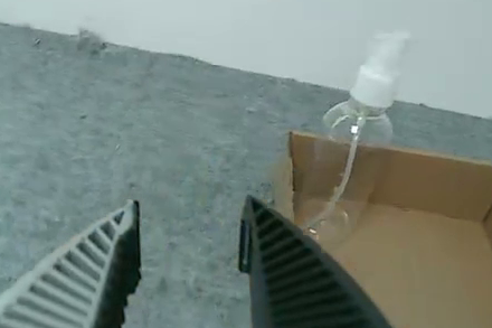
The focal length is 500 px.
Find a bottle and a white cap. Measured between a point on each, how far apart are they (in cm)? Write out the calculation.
Bottle: pixel (341, 180), depth ≈ 31.3 cm
White cap: pixel (376, 82), depth ≈ 27.0 cm
Difference across the image ≈ 5.7 cm
Depth difference = 31.3 − 27.0 = 4.3 cm
Total distance = √(difference across the image² + depth difference²) = √(5.7² + 4.3²) = 7.1 cm
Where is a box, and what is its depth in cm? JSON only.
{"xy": [447, 250], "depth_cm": 34.2}
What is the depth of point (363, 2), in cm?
44.5
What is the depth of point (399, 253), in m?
0.34
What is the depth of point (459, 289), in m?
0.32
